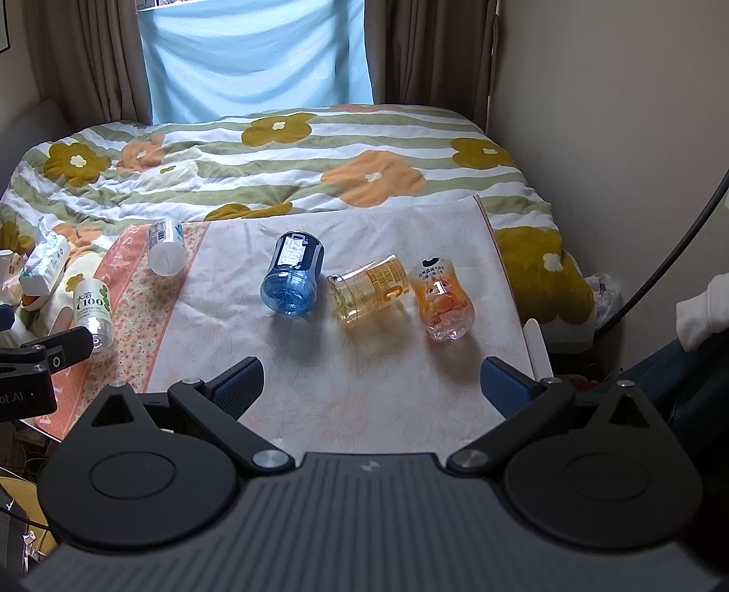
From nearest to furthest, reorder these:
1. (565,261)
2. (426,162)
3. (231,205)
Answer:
1. (565,261)
2. (231,205)
3. (426,162)

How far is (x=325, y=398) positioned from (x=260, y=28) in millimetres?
1607

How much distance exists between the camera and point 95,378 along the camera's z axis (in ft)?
1.077

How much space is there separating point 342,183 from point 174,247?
57.5 centimetres

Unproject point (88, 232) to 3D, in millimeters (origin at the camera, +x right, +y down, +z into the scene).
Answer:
(-906, -164, 811)

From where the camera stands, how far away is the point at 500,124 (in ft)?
4.172

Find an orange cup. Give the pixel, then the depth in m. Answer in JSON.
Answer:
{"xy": [440, 301], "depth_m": 0.353}

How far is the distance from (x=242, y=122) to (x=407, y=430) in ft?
4.160

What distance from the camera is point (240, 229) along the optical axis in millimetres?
511

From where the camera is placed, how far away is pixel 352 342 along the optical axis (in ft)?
1.262

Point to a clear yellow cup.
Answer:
(369, 292)

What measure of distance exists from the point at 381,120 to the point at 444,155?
0.307 m

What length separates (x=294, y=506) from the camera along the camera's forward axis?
45mm

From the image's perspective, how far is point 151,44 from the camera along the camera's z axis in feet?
3.570

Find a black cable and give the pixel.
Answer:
(661, 269)

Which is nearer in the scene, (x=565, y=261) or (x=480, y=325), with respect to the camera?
(x=480, y=325)

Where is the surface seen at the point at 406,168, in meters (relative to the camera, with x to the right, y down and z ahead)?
(0.110, -0.339, 0.955)

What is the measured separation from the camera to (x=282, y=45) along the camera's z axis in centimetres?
126.0

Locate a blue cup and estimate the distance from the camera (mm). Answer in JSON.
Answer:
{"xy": [292, 276], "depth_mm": 372}

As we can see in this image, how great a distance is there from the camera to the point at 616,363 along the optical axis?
2.417 ft

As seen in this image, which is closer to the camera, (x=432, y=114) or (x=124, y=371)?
(x=124, y=371)

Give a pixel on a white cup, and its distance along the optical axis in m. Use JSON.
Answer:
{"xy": [166, 248], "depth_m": 0.418}
